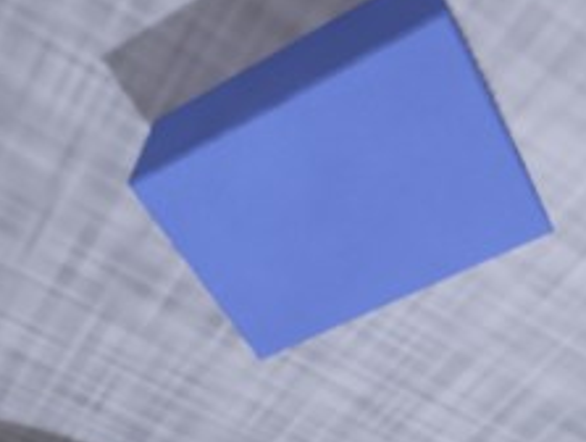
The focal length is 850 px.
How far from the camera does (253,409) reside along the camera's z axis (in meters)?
0.213

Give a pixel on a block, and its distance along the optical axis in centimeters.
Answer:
(340, 172), 14.7 centimeters

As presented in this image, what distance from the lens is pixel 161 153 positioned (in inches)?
6.04

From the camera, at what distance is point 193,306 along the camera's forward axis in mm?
198

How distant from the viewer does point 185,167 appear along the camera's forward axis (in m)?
0.148

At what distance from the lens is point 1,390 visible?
0.213 metres
